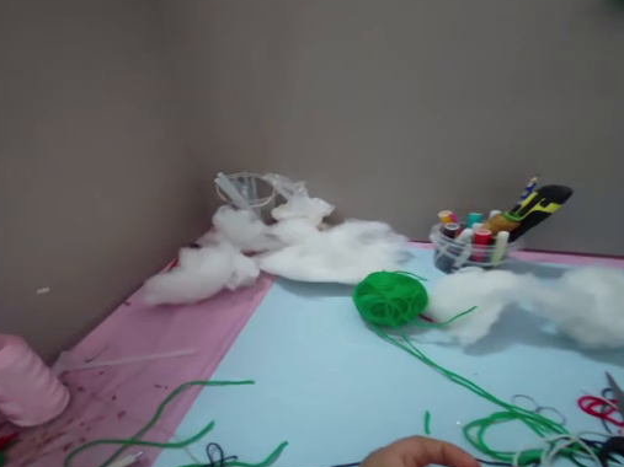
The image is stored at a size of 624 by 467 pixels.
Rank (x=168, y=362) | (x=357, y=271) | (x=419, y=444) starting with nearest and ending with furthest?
(x=419, y=444) < (x=168, y=362) < (x=357, y=271)

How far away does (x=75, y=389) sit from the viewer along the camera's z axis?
331 millimetres

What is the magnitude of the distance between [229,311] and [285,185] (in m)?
0.236

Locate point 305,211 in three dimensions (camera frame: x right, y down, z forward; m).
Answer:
(-0.012, -0.041, 0.547)

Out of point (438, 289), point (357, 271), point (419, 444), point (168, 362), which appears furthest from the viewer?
point (357, 271)

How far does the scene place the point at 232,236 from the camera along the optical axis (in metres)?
0.501

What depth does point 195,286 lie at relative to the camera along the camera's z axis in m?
0.430

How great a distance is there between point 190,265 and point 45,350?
19.7cm

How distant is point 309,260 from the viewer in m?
0.491

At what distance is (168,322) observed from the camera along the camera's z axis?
426 millimetres

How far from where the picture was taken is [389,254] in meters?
0.546

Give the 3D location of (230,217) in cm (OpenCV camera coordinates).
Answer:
(-10.6, -2.8, 48.8)

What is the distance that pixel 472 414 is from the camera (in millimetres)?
329

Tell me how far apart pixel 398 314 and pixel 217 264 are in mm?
209

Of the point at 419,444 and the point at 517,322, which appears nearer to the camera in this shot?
the point at 419,444

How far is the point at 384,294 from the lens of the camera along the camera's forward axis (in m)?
0.397

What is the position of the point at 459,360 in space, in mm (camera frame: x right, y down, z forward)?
(136, 160, 385)

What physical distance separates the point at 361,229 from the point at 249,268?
17.2cm

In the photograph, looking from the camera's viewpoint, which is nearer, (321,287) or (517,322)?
(517,322)

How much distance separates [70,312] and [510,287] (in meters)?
0.469

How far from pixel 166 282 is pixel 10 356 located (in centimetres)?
17.9

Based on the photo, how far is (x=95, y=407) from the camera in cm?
30.8

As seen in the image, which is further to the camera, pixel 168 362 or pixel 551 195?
pixel 551 195
